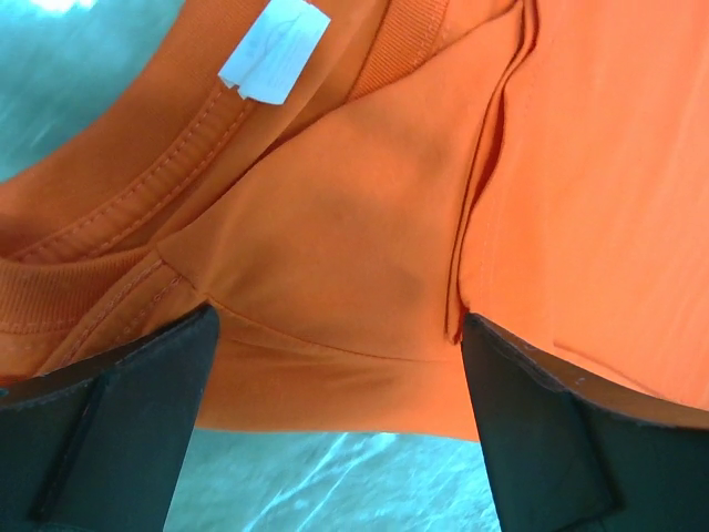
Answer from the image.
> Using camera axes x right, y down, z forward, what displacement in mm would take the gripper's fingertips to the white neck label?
-19, -78, -22
